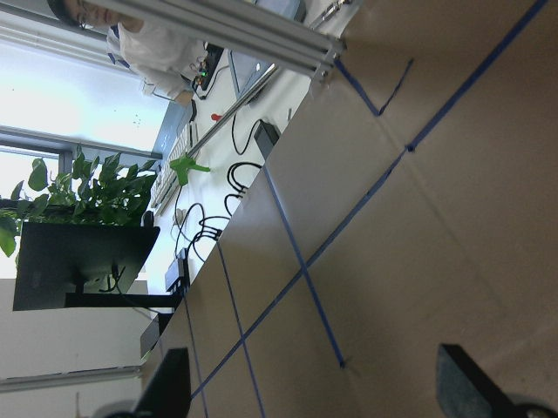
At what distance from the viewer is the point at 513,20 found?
0.39 meters

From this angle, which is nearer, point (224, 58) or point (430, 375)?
point (430, 375)

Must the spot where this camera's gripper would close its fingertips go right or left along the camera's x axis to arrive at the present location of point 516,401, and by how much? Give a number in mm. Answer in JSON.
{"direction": "right", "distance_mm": 195}

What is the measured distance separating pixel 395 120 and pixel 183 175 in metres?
0.80

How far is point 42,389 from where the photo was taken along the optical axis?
1.38 meters

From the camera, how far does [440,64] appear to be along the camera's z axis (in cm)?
45.4

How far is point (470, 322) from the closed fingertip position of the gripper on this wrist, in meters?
0.30

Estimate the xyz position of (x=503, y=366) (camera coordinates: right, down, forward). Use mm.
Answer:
(201, 142, 365)

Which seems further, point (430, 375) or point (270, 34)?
point (270, 34)

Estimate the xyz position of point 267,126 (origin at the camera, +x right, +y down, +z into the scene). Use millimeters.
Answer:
(-30, -180, 885)

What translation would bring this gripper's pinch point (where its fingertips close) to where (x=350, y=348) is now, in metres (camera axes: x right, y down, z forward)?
(0.080, 0.125, 0.369)

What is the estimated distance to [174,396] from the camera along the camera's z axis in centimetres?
12.5

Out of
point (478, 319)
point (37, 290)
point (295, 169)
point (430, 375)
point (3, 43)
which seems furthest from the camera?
point (3, 43)

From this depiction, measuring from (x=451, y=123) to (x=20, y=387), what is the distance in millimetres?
1558

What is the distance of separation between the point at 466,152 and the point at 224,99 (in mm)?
830

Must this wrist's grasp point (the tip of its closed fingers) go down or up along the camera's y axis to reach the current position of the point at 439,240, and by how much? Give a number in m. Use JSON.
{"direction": "up", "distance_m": 0.024}

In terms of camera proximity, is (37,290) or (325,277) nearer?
(325,277)

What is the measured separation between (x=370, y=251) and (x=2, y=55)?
362.5 cm

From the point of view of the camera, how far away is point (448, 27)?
45.0cm

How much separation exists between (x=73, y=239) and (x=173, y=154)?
508 millimetres

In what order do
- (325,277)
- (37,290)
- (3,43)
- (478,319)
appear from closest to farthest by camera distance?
1. (478,319)
2. (325,277)
3. (37,290)
4. (3,43)

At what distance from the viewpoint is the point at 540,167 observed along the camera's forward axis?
1.163ft

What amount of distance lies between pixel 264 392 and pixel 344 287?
11.02 inches

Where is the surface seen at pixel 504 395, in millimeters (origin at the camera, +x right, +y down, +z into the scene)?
(62, 52, 112)

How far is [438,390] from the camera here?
0.475ft

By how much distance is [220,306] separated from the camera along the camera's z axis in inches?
34.52

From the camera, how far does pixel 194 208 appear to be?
125.6 cm
